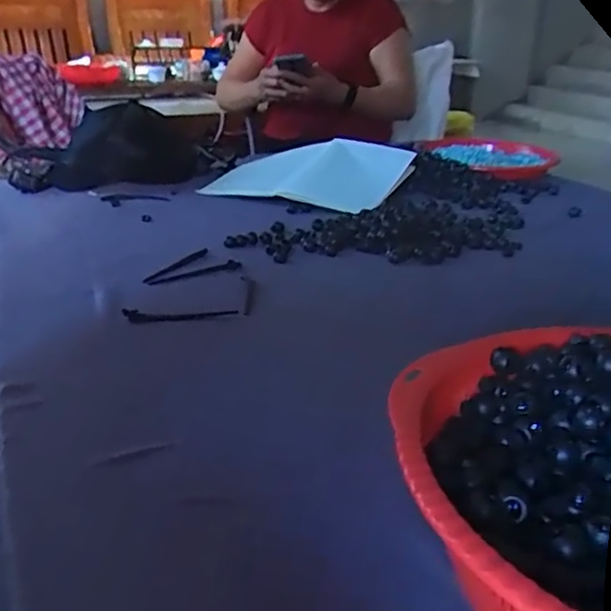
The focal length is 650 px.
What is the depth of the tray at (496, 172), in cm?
110.6
